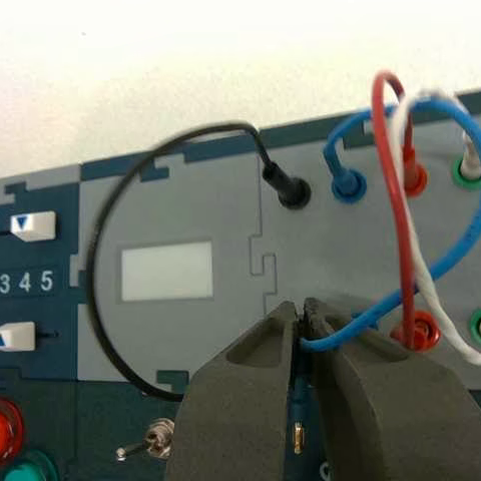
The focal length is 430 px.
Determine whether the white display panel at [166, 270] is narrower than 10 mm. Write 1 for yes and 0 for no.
0

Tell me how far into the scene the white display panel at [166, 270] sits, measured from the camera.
approx. 197 mm

